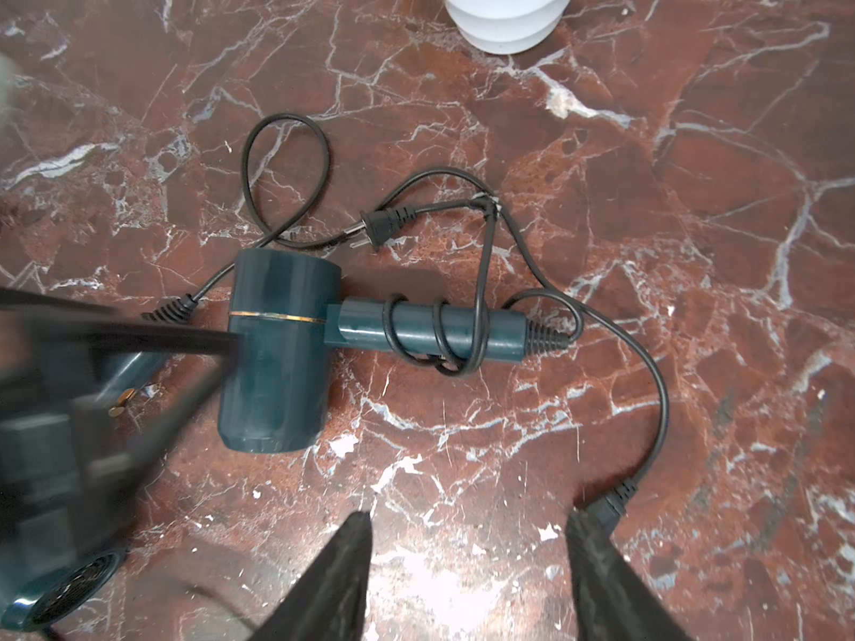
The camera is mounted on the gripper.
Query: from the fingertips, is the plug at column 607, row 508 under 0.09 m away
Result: no
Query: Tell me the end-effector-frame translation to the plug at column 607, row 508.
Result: 0.089 m to the right, then 0.114 m down, then 0.094 m forward
